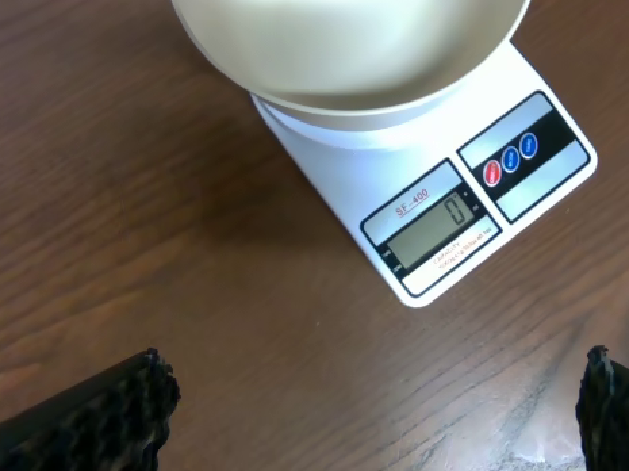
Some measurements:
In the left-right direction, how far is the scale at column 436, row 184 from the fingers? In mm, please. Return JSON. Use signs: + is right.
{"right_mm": 33}
